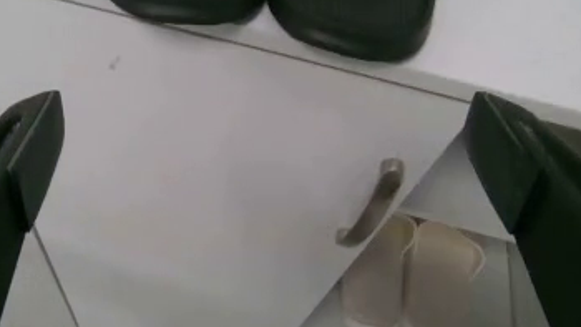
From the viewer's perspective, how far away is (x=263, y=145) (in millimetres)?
297

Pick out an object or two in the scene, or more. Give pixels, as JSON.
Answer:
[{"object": "pale slippers", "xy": [414, 279]}]

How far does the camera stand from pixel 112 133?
0.31 m

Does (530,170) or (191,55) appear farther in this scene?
(191,55)

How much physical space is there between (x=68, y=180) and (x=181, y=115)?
13.0 centimetres

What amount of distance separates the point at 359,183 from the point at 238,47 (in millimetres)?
118

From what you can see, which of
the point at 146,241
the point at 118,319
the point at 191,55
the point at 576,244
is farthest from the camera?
the point at 118,319

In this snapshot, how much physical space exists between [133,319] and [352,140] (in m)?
0.43

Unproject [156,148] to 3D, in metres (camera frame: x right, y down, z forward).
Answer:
(-0.080, -0.009, 0.315)

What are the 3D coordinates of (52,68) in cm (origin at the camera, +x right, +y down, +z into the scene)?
(-12.2, -4.8, 26.5)

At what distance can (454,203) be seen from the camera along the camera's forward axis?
1.363 feet

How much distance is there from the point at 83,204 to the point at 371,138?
0.23 metres

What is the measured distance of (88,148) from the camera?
326 mm

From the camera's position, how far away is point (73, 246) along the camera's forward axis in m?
0.46

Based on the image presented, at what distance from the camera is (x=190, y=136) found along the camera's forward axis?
0.30 metres

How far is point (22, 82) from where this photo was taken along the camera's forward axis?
10.93 inches

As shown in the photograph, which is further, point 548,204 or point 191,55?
point 191,55

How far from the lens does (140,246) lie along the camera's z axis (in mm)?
439
